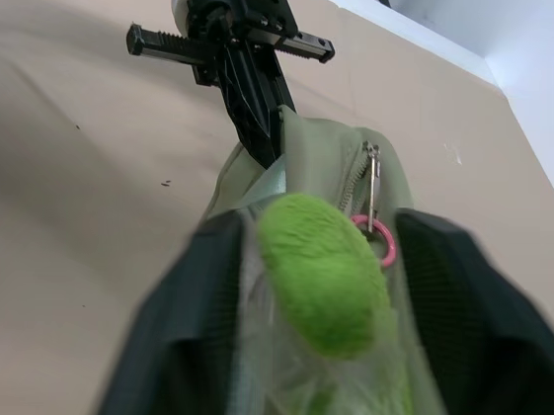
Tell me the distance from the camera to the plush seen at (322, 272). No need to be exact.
approximately 3 in
